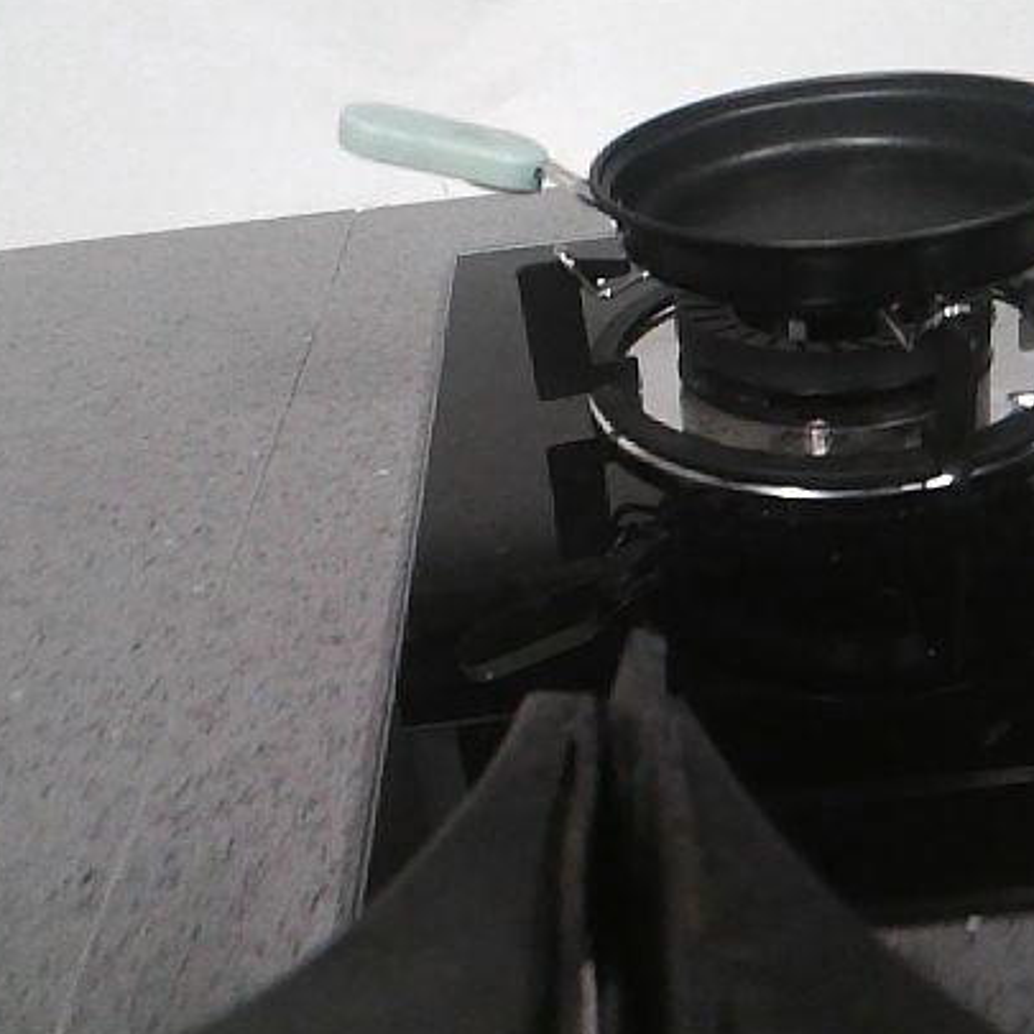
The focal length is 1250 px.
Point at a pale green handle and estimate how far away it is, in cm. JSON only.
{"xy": [496, 159], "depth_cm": 38.3}
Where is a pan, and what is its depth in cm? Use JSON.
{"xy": [841, 192], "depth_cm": 45.2}
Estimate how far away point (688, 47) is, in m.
0.656
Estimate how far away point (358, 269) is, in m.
0.610
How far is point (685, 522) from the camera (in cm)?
38.4
